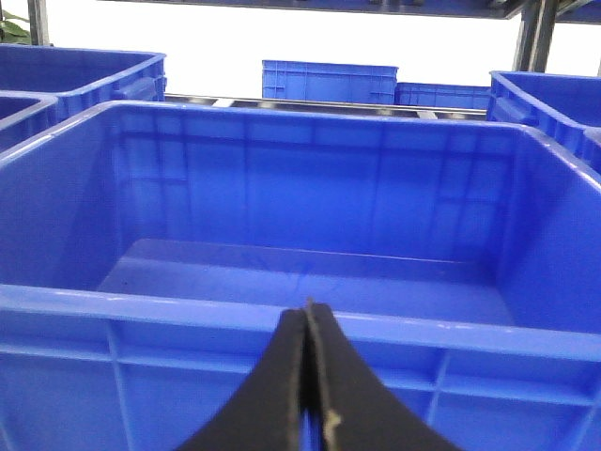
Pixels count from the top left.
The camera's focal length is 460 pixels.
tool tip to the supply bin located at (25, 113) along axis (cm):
33.2
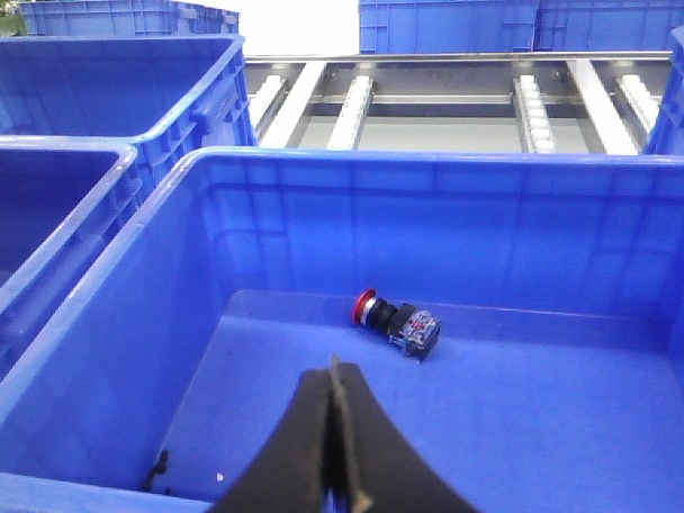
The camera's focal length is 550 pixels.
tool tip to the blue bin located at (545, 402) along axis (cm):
27.9
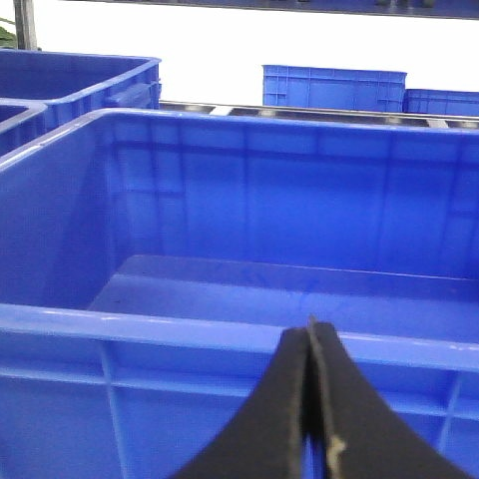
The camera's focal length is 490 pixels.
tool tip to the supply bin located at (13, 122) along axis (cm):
33.3
